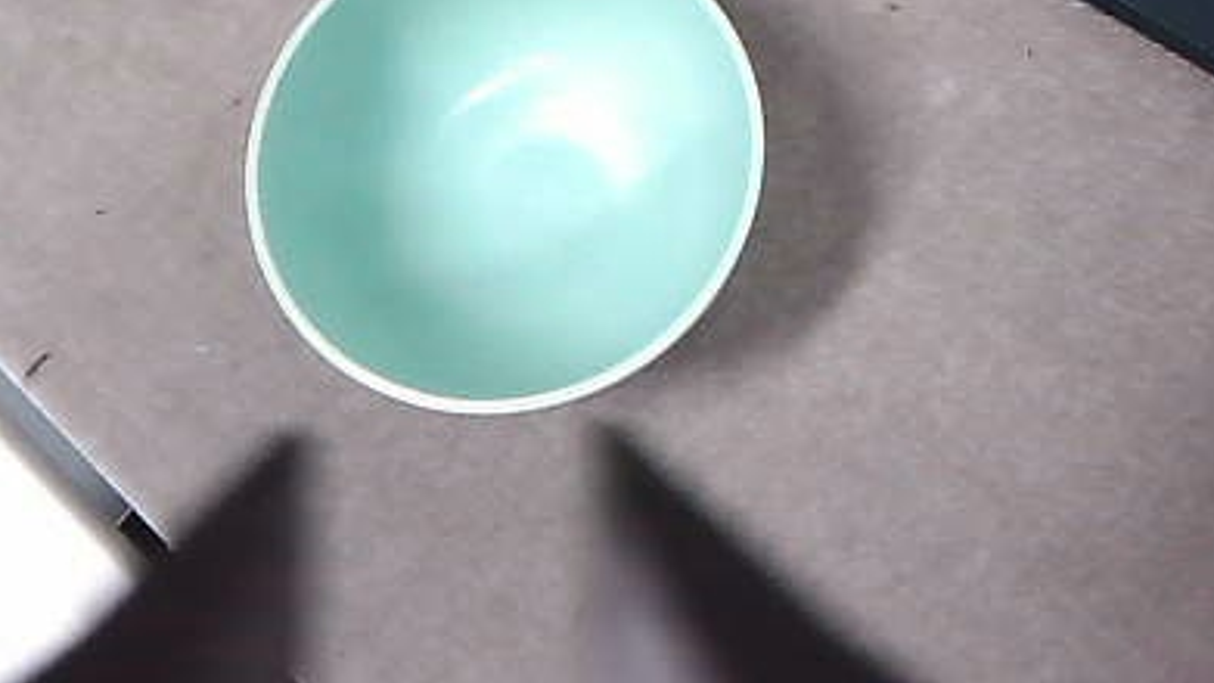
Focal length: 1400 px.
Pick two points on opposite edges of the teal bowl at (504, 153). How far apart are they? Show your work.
Real size ≈ 12.2 cm
Edge pixels: (246, 162), (762, 162)
Size in pixels = 762 - 246 = 516 px
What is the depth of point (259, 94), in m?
0.401
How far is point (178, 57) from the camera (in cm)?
41.1
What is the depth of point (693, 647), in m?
0.083
